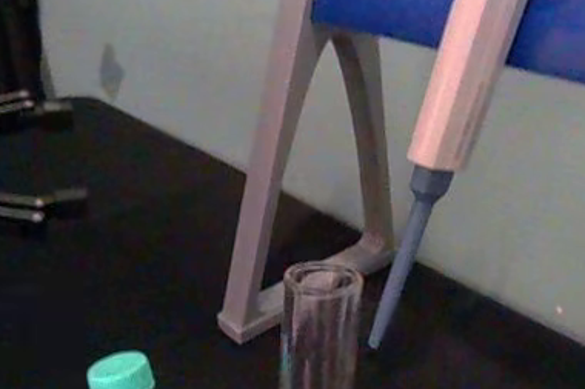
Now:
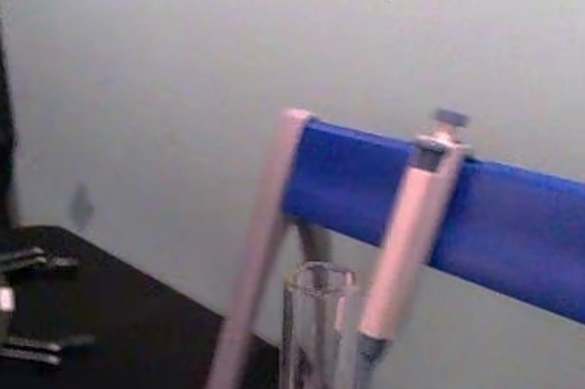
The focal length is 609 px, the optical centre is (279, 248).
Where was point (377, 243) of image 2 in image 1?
[436, 42]
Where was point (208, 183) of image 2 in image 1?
[239, 23]
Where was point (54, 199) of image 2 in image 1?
[84, 66]
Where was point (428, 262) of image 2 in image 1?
[507, 57]
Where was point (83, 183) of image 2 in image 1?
[110, 43]
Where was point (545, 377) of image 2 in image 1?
out of view
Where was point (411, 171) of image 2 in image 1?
out of view
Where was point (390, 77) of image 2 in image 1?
out of view
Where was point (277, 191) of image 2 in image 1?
out of view
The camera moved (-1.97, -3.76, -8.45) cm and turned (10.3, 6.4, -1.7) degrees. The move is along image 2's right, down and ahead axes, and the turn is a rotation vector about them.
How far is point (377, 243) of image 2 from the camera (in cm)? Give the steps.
Same point in image 1: (436, 42)
Lens distortion: small
With the camera's turn undone = (436, 42) rotated by (-10.3, -6.4, 1.7) degrees = (364, 165)
Shift in y = 165 - 243 = -78 px
Pixels from centre = 165 - 248 = -83 px
Depth = (focal length × move down - pixels from centre × move ahead) / shift = (609 × (-3.76) - (-83) × (-8.45)) / (-78) = (-2289.84 - 701.35) / (-78) = -2991.19 / (-78) = 38.3 cm
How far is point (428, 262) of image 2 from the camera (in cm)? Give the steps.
Same point in image 1: (507, 57)
Lens distortion: small
With the camera's turn undone = (507, 57) rotated by (-10.3, -6.4, 1.7) degrees = (429, 182)
Shift in y = 182 - 262 = -80 px
Pixels from centre = 182 - 248 = -66 px
Depth = (focal length × move down - pixels from centre × move ahead) / shift = (609 × (-3.76) - (-66) × (-8.45)) / (-80) = (-2289.84 - 557.7) / (-80) = -2847.54 / (-80) = 35.6 cm
